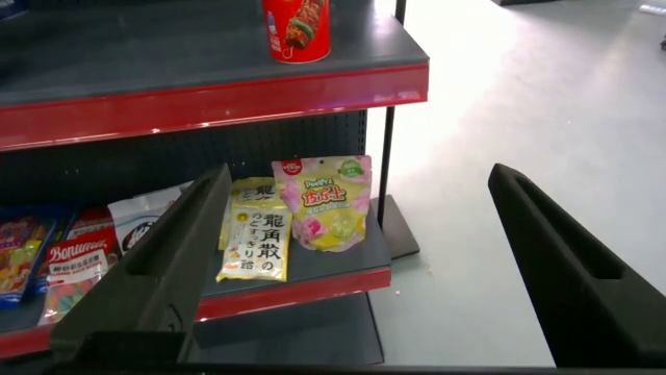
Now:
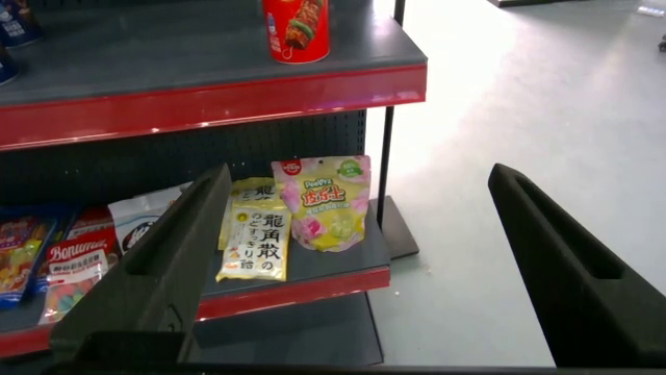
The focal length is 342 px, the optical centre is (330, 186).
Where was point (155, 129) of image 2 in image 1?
[155, 130]
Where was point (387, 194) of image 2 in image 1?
[388, 193]
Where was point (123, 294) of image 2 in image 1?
on the gripper
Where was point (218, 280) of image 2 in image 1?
[218, 280]
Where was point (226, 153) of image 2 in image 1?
[226, 153]
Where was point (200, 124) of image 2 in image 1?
[201, 124]
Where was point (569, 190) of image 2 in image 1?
[570, 189]
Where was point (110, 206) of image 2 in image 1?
[110, 206]
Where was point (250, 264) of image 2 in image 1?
[250, 264]
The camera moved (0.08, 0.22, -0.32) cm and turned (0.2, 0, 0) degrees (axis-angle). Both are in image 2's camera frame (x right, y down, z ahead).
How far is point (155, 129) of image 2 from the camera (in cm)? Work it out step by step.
Same point in image 1: (155, 130)
Lens distortion: small
Without the rotation = (155, 130) rotated by (-0.2, 0, 0) degrees = (155, 131)
Parallax in y = 131 - 129 = 2 px, too small to triangulate
Estimated depth ≈ 34.4 cm
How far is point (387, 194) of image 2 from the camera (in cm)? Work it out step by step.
Same point in image 1: (388, 193)
Lens distortion: small
Without the rotation = (388, 193) rotated by (-0.2, 0, 0) degrees = (388, 194)
Parallax in x = 388 - 387 = 1 px, too small to triangulate
Estimated depth ≈ 160.1 cm
